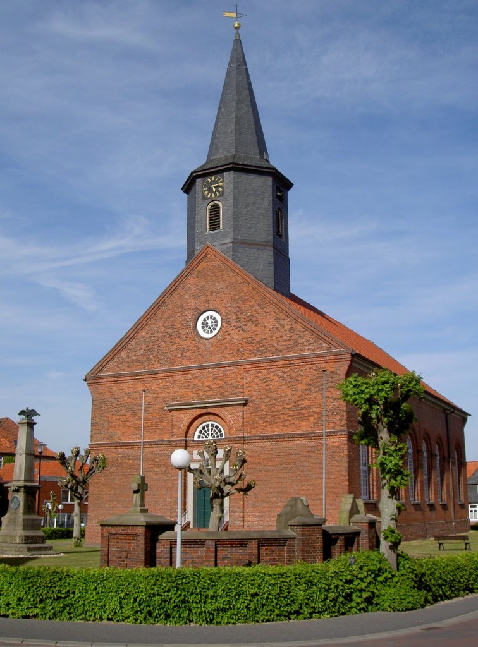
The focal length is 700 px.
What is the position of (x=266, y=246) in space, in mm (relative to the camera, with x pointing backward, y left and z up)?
(-31531, -1241, 3496)

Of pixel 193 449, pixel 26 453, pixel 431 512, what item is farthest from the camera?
pixel 431 512

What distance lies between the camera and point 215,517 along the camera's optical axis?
2134 cm

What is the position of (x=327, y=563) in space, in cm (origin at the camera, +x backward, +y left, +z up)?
(-1382, -174, -475)

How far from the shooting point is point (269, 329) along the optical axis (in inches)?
1152

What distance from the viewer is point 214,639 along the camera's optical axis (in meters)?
11.0

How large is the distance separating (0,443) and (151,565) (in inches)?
2068

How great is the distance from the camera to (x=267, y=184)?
106 feet

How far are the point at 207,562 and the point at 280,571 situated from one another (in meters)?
2.12

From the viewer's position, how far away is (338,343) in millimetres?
27500

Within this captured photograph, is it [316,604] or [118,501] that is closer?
[316,604]

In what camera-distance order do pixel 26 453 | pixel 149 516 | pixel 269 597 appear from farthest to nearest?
pixel 26 453
pixel 149 516
pixel 269 597

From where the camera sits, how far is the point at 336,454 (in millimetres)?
26562

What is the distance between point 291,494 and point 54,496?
1794 cm

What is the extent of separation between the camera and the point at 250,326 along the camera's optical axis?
97.6ft

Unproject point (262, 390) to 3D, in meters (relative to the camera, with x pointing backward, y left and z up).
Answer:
(-28.73, -0.95, -2.74)

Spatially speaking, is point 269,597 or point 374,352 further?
point 374,352

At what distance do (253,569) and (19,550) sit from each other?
13.2 meters

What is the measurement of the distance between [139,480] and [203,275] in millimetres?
15525

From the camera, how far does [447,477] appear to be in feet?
134

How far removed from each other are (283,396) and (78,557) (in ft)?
32.8

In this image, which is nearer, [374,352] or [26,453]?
[26,453]

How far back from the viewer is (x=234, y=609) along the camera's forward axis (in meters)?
12.2
